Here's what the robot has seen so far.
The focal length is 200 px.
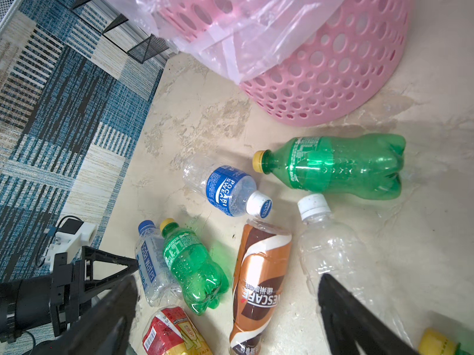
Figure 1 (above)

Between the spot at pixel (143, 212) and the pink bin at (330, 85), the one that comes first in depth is the pink bin at (330, 85).
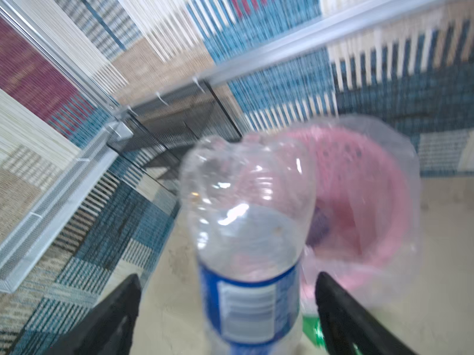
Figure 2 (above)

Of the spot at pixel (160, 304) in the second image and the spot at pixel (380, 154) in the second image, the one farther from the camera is the spot at pixel (160, 304) in the second image.
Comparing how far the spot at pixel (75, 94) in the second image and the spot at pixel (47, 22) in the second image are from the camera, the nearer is the spot at pixel (47, 22) in the second image.
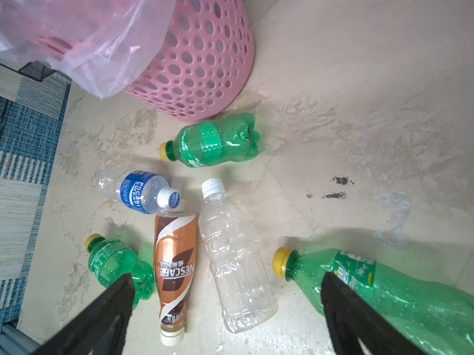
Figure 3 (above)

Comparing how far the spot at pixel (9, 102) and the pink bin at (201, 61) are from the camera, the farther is the spot at pixel (9, 102).
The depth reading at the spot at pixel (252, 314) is 20 centimeters.
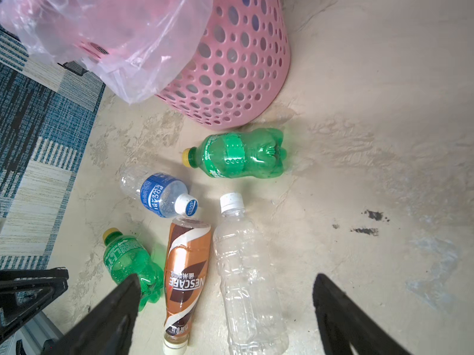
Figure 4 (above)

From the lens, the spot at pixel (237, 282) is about 21 centimeters away.
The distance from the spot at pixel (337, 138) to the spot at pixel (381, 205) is 9 centimeters.
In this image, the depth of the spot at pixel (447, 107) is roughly 21 centimeters.
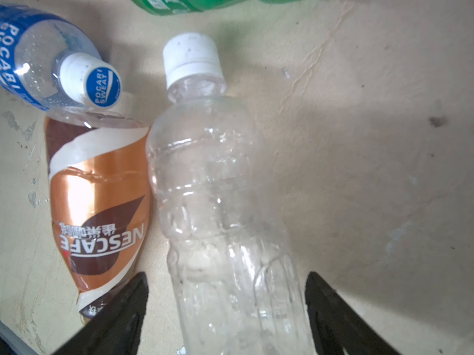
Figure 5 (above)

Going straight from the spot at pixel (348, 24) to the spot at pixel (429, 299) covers 14 centimeters.
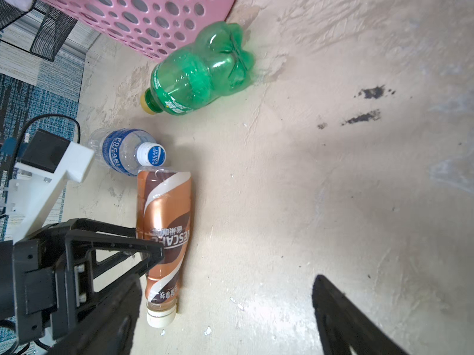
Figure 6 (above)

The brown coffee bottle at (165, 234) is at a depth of 21 centimeters.
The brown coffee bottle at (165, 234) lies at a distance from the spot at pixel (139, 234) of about 3 centimeters.
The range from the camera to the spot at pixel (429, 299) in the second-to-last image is 11 centimeters.
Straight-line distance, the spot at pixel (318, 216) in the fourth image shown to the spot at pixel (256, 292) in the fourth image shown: 11 centimeters.
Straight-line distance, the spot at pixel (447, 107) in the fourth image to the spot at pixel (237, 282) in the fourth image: 27 centimeters.
